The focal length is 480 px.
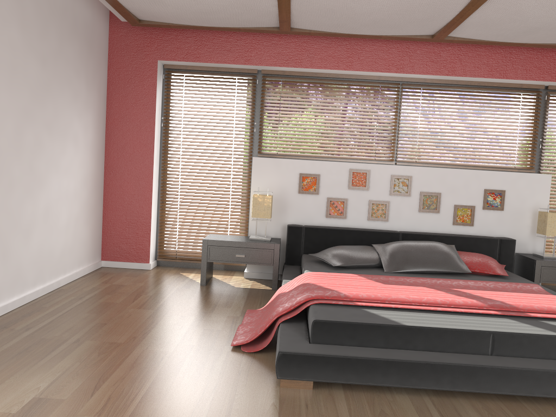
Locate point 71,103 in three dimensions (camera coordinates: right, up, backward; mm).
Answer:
(-1740, 887, -4067)

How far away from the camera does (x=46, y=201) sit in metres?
3.74

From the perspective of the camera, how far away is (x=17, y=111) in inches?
129

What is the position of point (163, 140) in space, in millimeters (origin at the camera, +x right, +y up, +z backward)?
(-1184, 701, -4990)

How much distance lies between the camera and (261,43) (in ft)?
15.5

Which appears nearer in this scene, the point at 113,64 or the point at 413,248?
the point at 413,248

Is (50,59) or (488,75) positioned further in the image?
(488,75)

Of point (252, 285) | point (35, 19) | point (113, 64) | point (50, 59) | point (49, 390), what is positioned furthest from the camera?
point (113, 64)

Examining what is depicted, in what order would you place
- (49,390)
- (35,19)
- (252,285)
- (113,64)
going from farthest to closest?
1. (113,64)
2. (252,285)
3. (35,19)
4. (49,390)

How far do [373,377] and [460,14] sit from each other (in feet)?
9.45

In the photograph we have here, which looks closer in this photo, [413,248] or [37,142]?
[37,142]

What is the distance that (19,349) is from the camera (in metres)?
2.65

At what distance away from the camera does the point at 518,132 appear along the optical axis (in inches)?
195

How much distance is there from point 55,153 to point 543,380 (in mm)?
3631

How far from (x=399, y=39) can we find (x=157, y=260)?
3279 millimetres

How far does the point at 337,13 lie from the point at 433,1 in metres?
0.73

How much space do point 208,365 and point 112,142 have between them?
3.00 meters

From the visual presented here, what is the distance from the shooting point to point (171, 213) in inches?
199

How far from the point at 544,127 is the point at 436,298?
3.05 meters

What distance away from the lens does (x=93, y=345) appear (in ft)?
9.08

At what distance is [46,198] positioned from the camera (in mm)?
3746

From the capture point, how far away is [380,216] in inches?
186

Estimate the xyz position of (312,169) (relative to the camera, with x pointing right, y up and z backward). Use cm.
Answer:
(34, 38, -471)
